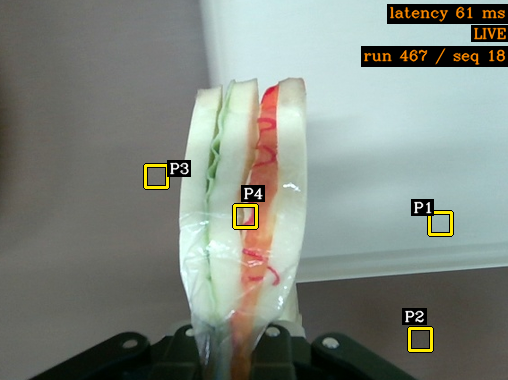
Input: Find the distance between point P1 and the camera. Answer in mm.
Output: 294
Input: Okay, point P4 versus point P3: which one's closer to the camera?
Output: point P4
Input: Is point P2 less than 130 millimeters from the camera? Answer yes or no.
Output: No.
